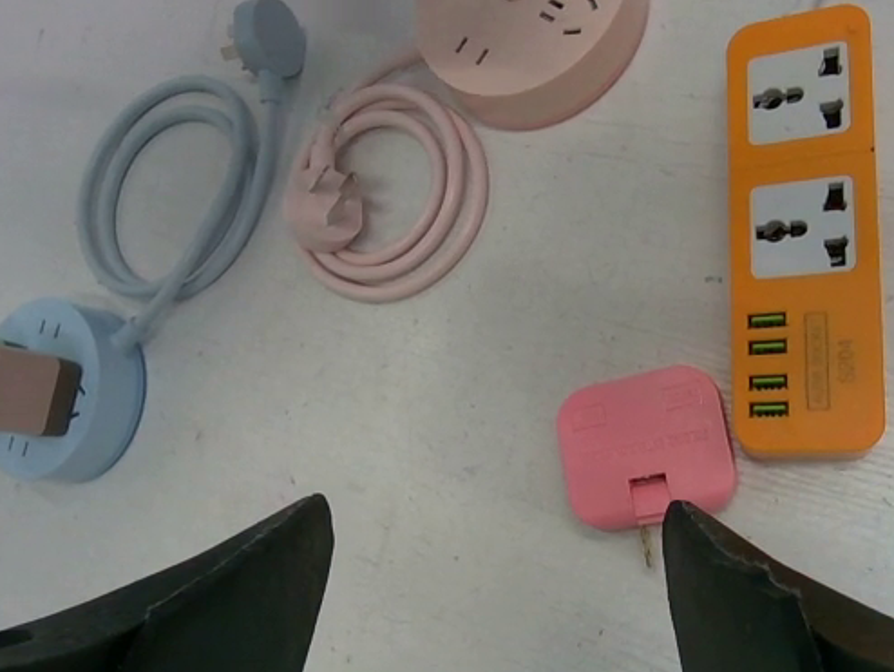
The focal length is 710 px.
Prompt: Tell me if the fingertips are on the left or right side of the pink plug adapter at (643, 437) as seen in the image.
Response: Left.

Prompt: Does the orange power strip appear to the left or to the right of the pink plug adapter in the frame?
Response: Right.

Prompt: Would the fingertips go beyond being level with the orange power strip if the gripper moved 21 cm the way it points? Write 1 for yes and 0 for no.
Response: 1

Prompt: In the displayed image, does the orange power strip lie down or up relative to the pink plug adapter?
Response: Up.

